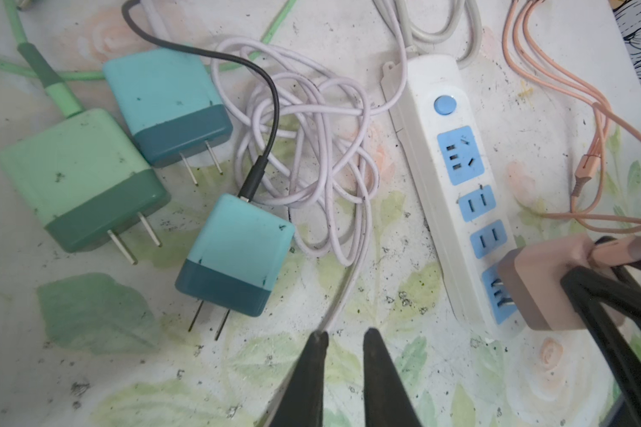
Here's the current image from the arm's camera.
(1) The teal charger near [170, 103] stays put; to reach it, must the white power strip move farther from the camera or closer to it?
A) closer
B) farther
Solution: A
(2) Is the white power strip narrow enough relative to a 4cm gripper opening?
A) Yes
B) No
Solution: B
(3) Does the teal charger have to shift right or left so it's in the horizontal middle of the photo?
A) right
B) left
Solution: A
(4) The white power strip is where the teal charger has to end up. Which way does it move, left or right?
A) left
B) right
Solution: B
